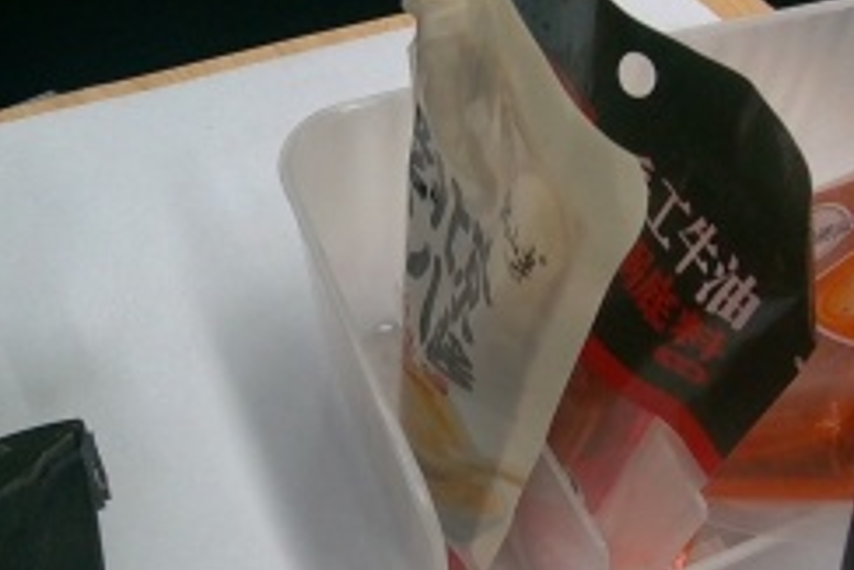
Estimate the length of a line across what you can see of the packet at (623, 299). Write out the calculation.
Real size ~ 7.9 cm
Edge pixels: (405, 297), (811, 301)
Apparent size = sqrt((811 - 405)**2 + (301 - 297)**2) = 406 px
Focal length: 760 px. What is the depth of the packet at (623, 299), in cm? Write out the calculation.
Depth = focal length * real size / apparent size = 760 * 7.9 / 406 = 14.8 cm
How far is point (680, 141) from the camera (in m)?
0.137
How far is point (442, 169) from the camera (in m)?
0.144
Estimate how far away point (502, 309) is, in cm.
12.2
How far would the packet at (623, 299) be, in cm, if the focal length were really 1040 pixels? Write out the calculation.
Depth = focal length * real size / apparent size = 1040 * 7.9 / 406 = 20.2 cm
